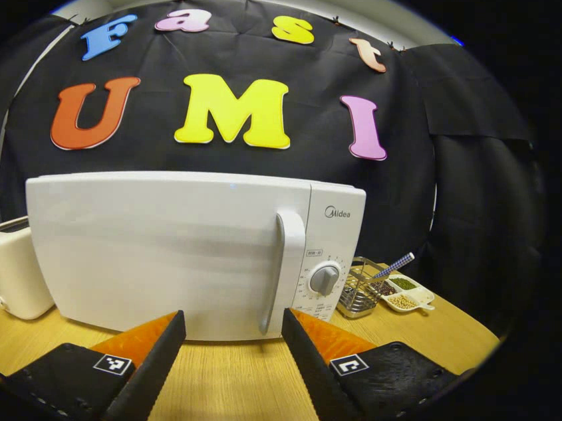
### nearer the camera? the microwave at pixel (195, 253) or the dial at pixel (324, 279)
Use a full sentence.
Of the microwave at pixel (195, 253) and the dial at pixel (324, 279), the one in front from the camera's view is the microwave.

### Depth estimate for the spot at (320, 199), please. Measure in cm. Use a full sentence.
In camera coordinates, the spot at (320, 199) has a depth of 21.8 cm.

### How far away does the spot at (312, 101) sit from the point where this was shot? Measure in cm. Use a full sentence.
From the viewpoint of this photo, the spot at (312, 101) is 62.1 cm away.

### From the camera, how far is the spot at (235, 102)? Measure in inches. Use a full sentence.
From the viewpoint of this photo, the spot at (235, 102) is 21.6 in away.

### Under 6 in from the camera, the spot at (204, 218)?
no

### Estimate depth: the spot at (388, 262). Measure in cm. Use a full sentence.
In camera coordinates, the spot at (388, 262) has a depth of 76.9 cm.

